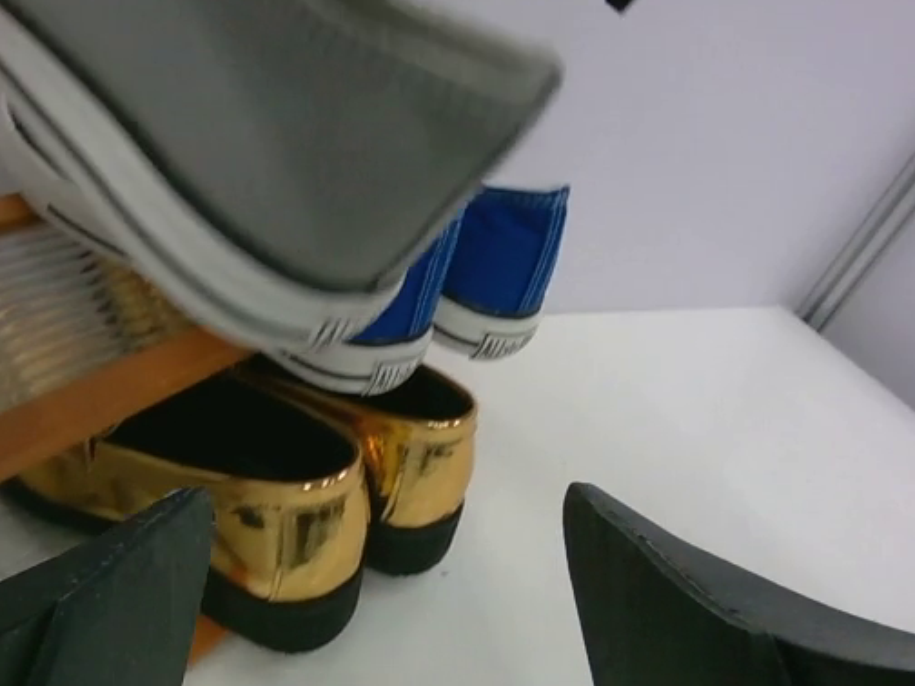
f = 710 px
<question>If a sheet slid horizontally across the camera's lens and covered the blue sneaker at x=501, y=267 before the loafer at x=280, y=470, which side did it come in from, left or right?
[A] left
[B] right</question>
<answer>B</answer>
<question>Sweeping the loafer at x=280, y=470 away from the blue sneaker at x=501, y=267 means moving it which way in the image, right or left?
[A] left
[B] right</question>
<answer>A</answer>
